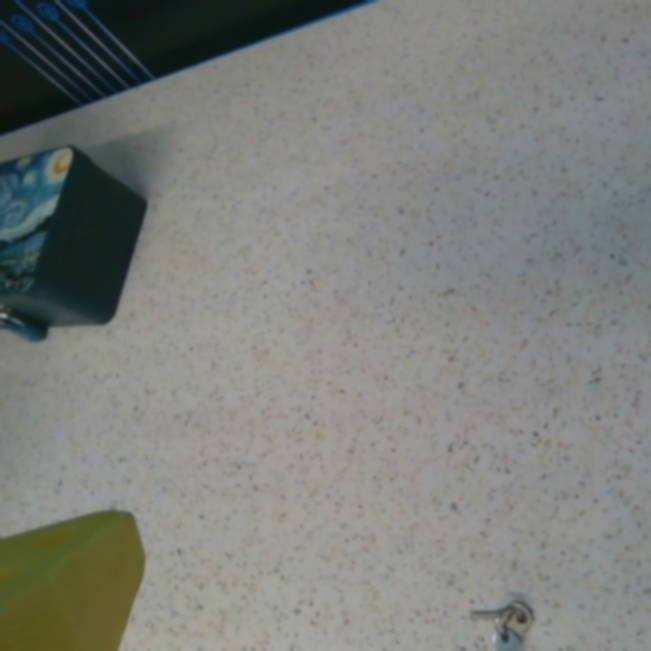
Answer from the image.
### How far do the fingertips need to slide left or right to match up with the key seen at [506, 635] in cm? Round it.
Right: 5cm.

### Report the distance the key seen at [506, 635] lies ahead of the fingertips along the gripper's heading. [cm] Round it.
Approximately 10cm.

